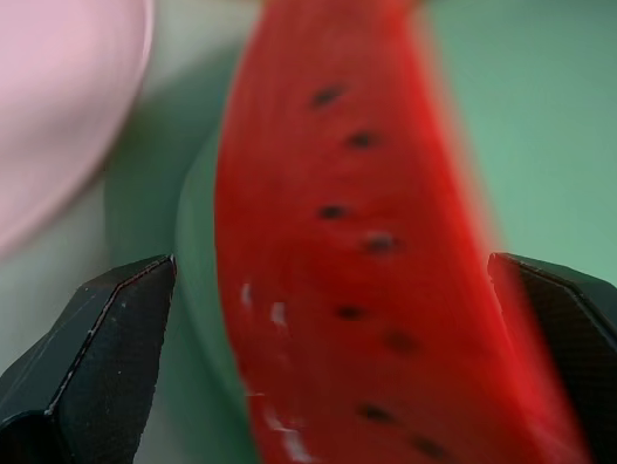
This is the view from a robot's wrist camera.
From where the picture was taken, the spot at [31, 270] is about 0.14m away.
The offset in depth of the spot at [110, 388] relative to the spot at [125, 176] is -0.08m.
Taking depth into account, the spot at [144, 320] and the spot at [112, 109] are 0.10m apart.
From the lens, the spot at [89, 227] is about 0.14m away.
